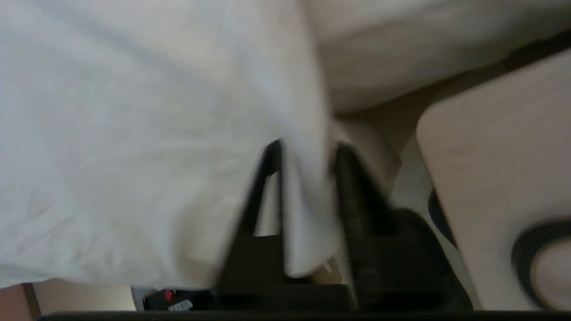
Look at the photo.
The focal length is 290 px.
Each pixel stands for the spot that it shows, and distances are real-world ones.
> What is the direct line distance between point x=479, y=186 and point x=540, y=160? Roughly is fine.
4cm
> Report the depth value at point x=540, y=234. Roughly is fine.
19cm
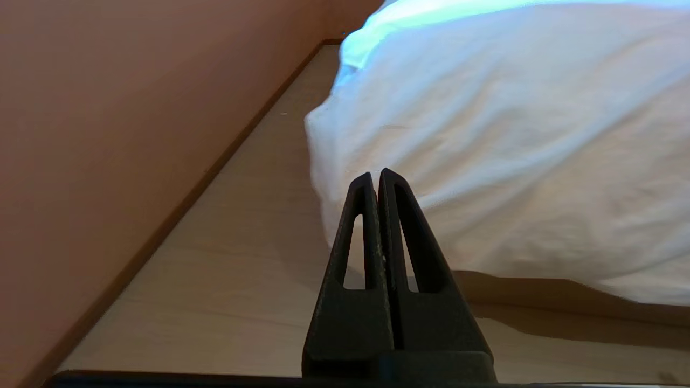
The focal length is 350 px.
> What is the direct line distance between point x=155, y=107 and point x=613, y=267? Roughly is fine.
115cm
> Report the depth value at point x=542, y=351. Roughly is fine.
75cm
